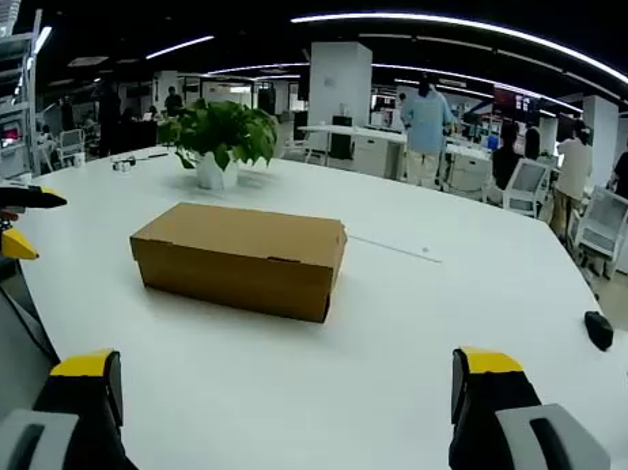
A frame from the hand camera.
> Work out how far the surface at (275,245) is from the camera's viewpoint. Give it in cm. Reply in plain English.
The depth of the surface at (275,245) is 37.3 centimetres.
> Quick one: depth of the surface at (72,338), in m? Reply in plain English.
The surface at (72,338) has a depth from the camera of 0.263 metres.
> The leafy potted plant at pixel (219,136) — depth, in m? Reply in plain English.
The camera sees the leafy potted plant at pixel (219,136) at a depth of 0.759 metres.
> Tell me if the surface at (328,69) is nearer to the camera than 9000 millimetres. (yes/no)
Yes
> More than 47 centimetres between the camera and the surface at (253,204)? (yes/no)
Yes
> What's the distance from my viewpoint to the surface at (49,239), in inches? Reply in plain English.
The surface at (49,239) is at a depth of 18.8 inches.
